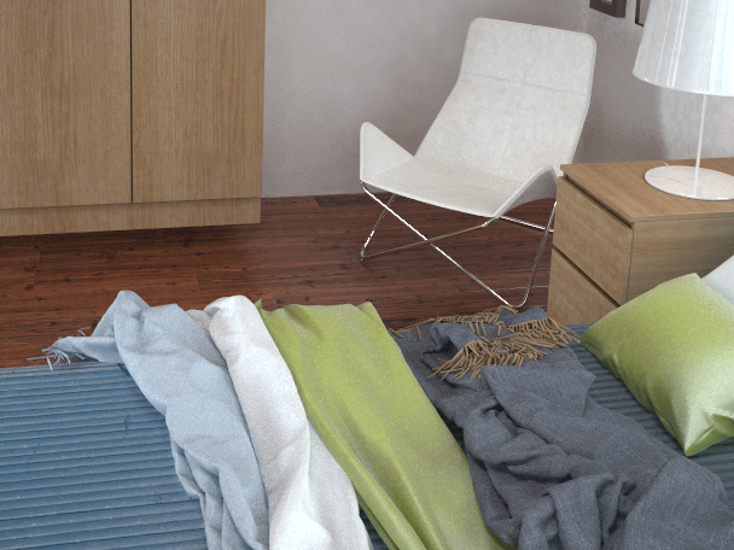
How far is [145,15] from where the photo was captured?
3.27 metres

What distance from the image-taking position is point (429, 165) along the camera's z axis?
381cm

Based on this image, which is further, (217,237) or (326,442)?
(217,237)

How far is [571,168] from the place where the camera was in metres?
3.14

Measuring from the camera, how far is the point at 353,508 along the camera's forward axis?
1.88 metres

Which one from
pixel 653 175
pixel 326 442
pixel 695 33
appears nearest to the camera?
pixel 326 442

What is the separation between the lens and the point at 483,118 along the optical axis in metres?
3.83

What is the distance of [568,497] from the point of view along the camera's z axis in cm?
170

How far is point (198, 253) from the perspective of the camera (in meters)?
3.73

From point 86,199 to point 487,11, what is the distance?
1786 mm

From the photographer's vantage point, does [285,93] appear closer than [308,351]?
No

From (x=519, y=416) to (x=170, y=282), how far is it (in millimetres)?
1736

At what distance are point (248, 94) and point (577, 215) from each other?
1.15 meters

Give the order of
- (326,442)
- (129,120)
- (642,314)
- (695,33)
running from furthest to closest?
(129,120), (695,33), (642,314), (326,442)

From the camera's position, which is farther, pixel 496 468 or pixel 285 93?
pixel 285 93

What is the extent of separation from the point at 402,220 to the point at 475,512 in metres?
1.70

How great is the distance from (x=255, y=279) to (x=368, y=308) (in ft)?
3.54

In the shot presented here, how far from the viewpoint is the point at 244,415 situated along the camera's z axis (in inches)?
86.5

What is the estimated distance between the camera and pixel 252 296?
3.45 metres

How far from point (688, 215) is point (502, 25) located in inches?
48.8

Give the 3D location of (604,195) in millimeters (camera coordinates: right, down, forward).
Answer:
(649, -218, 2935)

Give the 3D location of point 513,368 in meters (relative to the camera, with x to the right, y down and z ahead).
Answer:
(0.29, 0.18, 2.19)

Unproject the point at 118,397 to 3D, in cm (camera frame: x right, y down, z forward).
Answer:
(-52, 25, 229)
